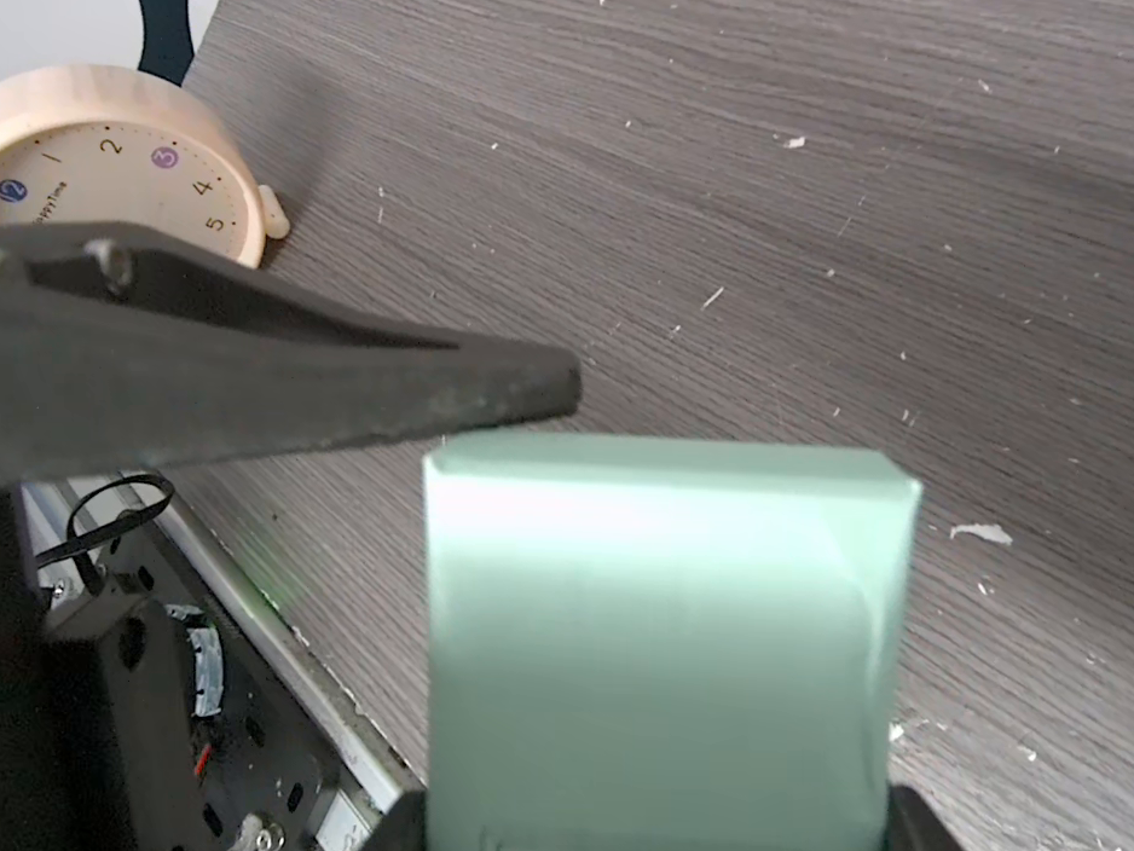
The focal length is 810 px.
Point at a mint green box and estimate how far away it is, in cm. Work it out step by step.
Position in the image: (665, 588)
Opposite edges: (430, 755), (886, 756)
Size in the image = sqrt((886 - 430)**2 + (756 - 755)**2) = 456 px
Physical size ~ 4.7 cm
Distance = focal length * physical size / size in the image = 810 * 4.7 / 456 = 8.3 cm
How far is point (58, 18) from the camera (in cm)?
49.2
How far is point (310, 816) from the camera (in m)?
0.321
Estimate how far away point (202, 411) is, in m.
0.084
